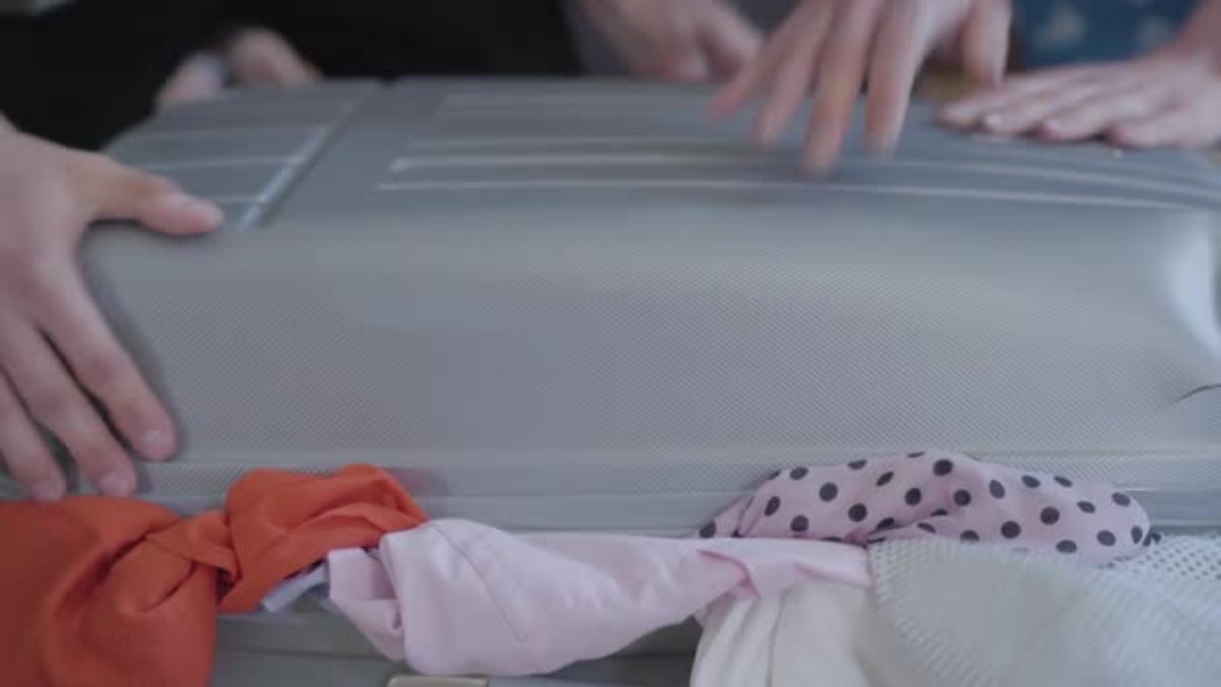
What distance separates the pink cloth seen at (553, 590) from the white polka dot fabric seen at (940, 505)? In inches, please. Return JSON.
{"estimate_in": 8}

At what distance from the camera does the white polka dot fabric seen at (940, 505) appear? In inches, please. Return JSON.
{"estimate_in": 36}

